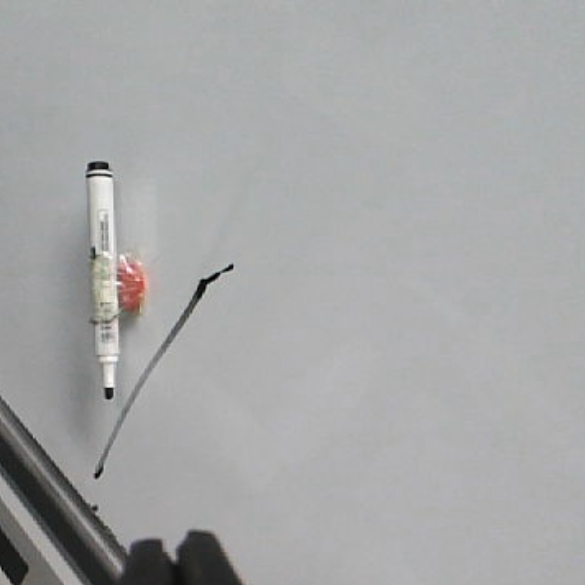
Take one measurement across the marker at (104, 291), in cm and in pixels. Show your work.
True size ≈ 13.7 cm
Opposite edges: (99, 161), (109, 397)
Apparent size = √((109 − 99)² + (397 − 161)²) = 236 px
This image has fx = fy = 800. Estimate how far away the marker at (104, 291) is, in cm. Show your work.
Depth = focal length × true size / apparent size = 800 × 13.7 / 236 = 46.4 cm
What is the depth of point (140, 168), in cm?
47.1
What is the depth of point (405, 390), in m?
0.372
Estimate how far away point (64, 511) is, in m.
0.528
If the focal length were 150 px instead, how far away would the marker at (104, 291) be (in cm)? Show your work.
Depth = focal length × true size / apparent size = 150 × 13.7 / 236 = 8.7 cm
